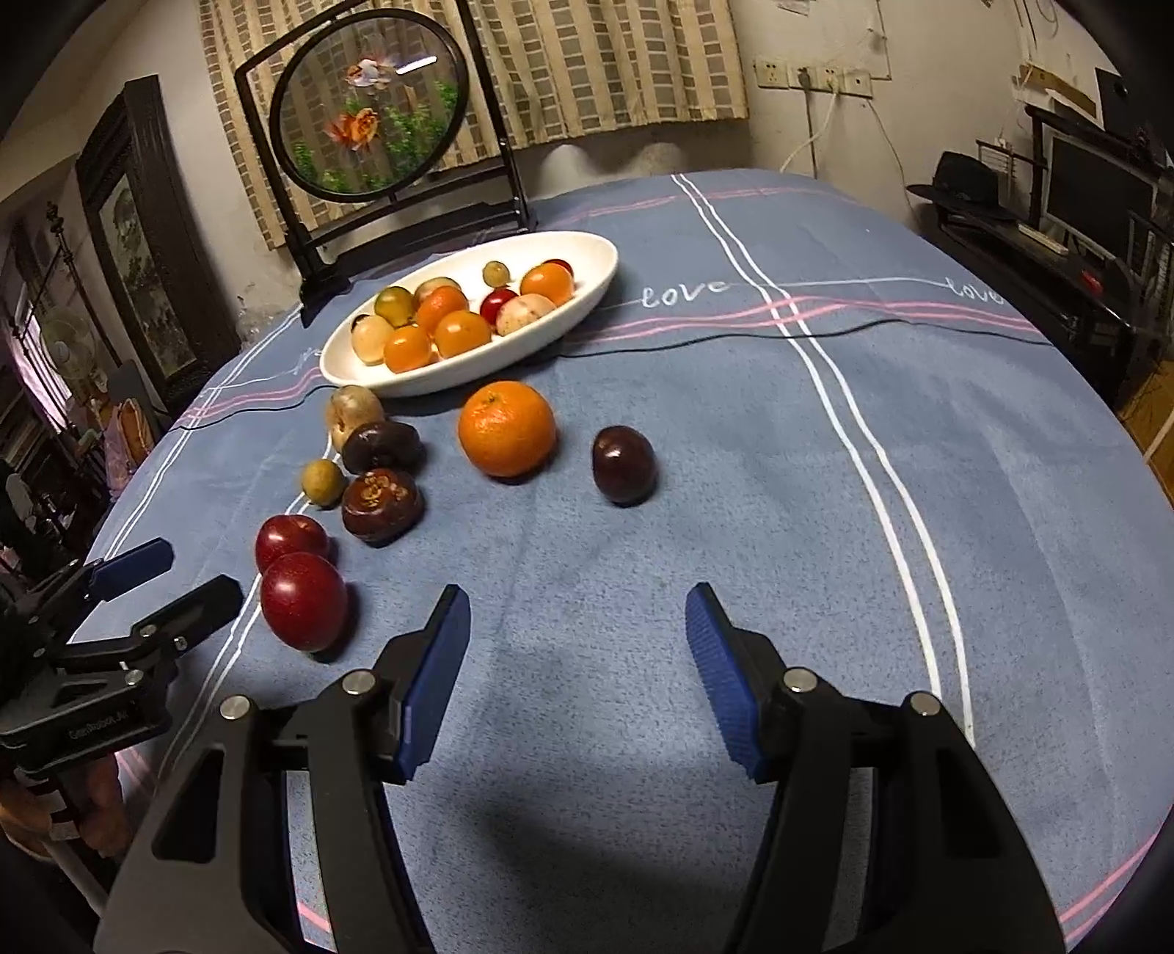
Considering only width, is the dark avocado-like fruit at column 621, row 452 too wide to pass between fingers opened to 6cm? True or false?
false
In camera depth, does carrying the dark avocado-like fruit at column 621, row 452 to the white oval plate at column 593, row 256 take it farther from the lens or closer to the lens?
farther
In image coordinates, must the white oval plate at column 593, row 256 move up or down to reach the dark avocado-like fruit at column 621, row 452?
down
